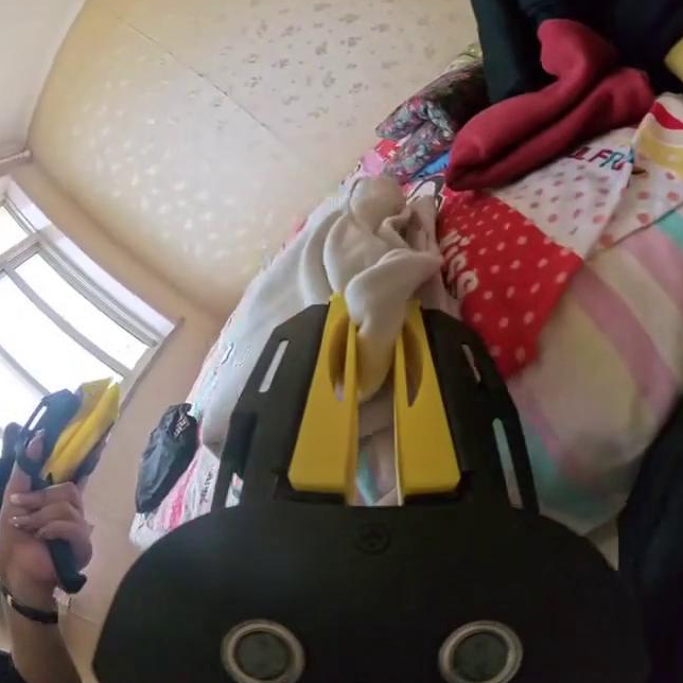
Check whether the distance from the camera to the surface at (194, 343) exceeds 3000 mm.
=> no
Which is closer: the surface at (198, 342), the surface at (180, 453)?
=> the surface at (180, 453)
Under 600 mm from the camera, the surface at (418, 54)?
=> no
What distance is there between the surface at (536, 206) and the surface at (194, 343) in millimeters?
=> around 2019 mm
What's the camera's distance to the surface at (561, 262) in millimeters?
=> around 130 mm
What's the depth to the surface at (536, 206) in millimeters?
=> around 176 mm
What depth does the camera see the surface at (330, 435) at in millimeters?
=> around 72 mm
